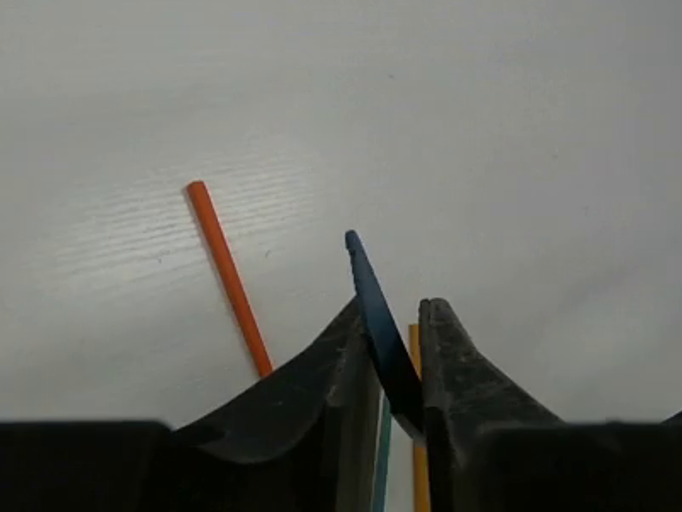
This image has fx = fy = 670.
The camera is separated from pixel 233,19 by 331 millimetres.
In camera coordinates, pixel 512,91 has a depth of 430 millimetres.
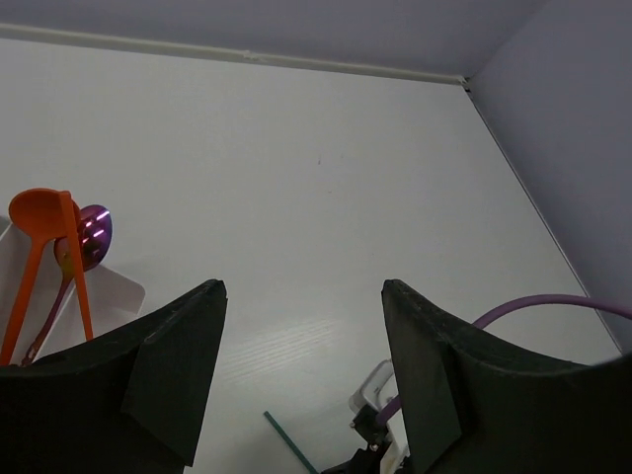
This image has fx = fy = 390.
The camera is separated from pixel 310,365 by 423 millimetres.
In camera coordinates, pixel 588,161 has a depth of 724 millimetres.
